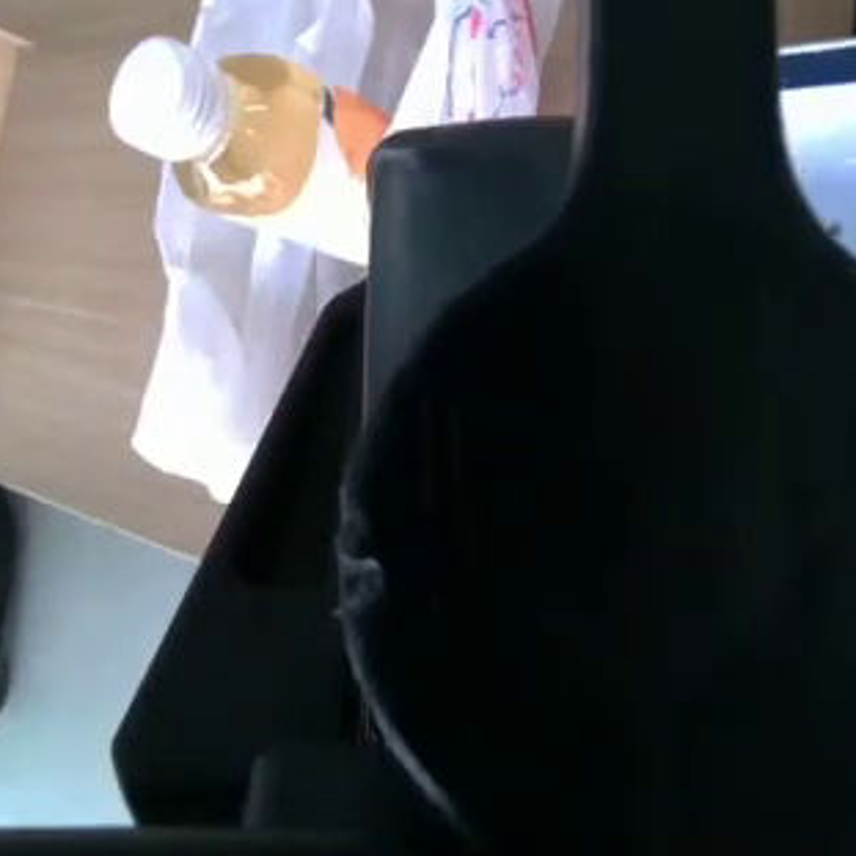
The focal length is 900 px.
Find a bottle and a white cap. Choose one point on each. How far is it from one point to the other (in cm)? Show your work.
Bottle: pixel (262, 136), depth ≈ 33.0 cm
White cap: pixel (169, 108), depth ≈ 31.0 cm
Offset across the image ≈ 2.9 cm
Depth offset = 33.0 - 31.0 = 2.0 cm
Total distance = √(offset across the image² + depth offset²) = √(2.9² + 2.0²) = 3.5 cm
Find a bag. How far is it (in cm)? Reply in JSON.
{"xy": [304, 4], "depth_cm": 48.4}
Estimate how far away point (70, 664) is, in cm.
168.2
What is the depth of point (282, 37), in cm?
49.2
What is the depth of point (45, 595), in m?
1.75
